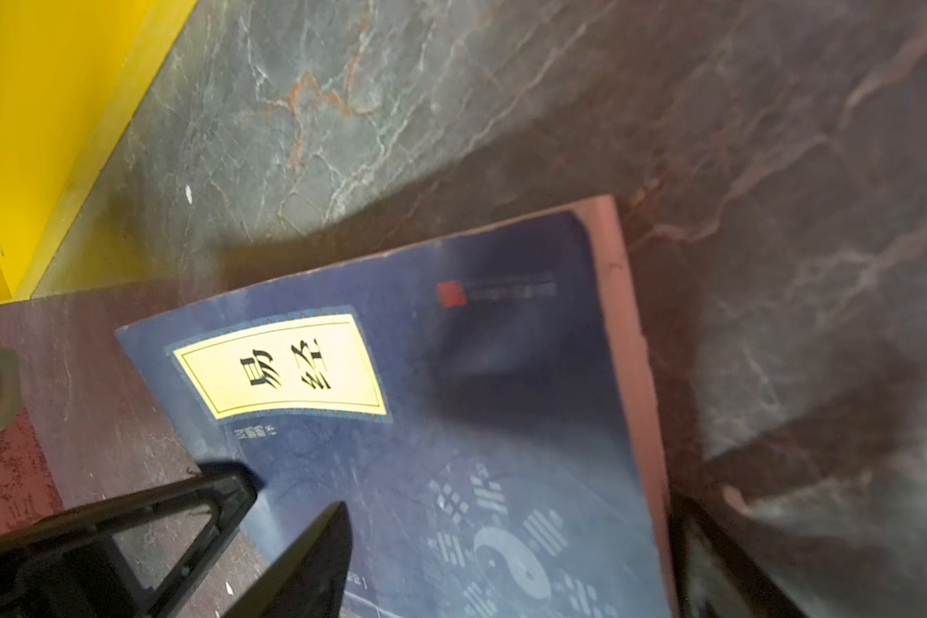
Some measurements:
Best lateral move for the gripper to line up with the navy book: left.
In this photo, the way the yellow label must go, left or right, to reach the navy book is right.
